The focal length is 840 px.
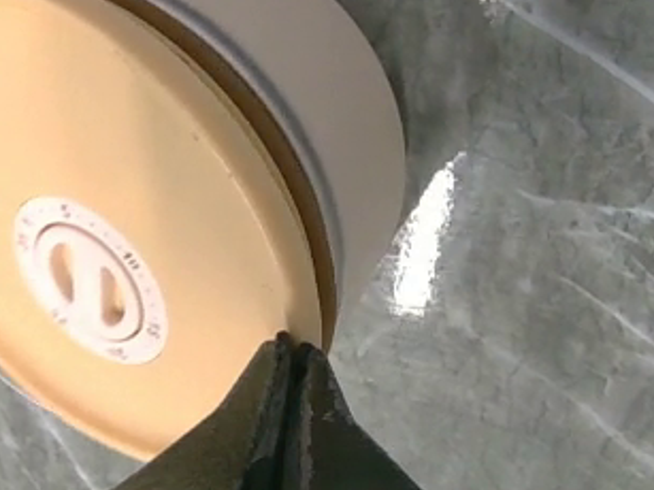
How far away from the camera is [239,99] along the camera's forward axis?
0.487 feet

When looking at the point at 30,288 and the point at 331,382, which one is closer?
the point at 331,382

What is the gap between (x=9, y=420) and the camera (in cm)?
32.8

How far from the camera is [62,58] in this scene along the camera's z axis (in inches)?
5.82

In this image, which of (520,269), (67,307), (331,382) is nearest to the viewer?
(331,382)

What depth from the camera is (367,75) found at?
0.192 metres

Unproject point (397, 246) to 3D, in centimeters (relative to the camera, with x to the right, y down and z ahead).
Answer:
(2.0, 0.0, 23.3)

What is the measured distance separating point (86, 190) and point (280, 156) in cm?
4.2

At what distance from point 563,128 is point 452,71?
0.099 ft

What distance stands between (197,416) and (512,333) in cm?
9.4

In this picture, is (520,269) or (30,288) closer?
(30,288)

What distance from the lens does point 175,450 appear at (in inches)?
3.73

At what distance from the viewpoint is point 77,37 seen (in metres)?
0.143

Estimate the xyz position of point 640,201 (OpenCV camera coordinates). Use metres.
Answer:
(0.077, -0.011, 0.203)

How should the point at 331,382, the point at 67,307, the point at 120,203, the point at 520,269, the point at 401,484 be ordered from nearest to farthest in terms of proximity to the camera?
the point at 401,484 → the point at 331,382 → the point at 120,203 → the point at 67,307 → the point at 520,269

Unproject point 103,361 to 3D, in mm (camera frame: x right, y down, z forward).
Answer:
(-52, 27, 193)

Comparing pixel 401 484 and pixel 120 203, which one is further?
pixel 120 203

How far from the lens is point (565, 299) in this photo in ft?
0.729

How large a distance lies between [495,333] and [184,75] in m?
0.128

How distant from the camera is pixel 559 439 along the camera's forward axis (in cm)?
24.3

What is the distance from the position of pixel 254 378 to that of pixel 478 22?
4.48 inches

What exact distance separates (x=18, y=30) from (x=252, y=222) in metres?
0.054

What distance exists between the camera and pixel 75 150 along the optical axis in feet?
0.525
